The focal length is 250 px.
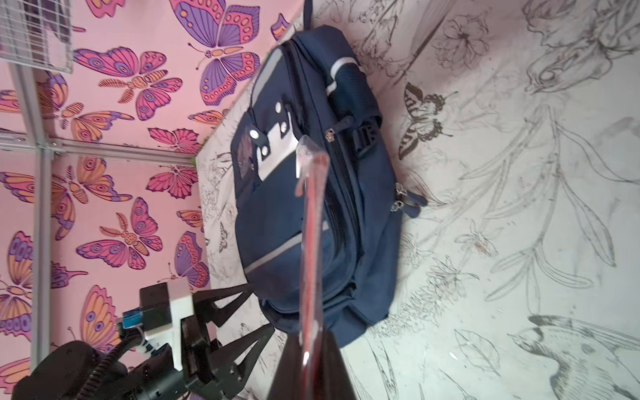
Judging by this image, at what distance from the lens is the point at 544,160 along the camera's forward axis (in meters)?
0.243

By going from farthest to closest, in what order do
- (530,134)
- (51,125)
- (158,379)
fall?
1. (51,125)
2. (158,379)
3. (530,134)

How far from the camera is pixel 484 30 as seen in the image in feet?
0.908

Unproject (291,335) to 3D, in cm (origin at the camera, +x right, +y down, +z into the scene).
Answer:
(-1.0, 4.6, 9.0)

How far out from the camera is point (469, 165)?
28.6 centimetres

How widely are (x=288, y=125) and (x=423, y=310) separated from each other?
289 millimetres

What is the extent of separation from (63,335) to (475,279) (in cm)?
89.0

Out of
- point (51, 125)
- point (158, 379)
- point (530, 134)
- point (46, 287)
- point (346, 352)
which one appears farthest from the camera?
point (51, 125)

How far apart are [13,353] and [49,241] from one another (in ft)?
0.773

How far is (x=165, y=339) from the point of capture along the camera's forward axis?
25.7 cm

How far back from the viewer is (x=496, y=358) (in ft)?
0.880

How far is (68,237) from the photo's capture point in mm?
648

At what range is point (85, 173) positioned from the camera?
0.712 meters

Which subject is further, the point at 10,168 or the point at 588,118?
the point at 10,168

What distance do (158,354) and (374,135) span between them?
353mm

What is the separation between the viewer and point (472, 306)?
0.282 meters

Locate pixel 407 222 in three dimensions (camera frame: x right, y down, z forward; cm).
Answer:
(11.3, 2.8, 33.4)

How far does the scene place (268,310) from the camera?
1.442ft

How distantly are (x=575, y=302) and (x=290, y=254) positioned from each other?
11.33 inches

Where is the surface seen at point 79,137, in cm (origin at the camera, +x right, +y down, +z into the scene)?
(-69.1, -16.8, 69.6)

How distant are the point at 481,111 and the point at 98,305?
922mm

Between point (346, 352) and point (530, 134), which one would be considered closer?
point (530, 134)

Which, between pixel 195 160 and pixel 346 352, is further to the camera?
pixel 195 160
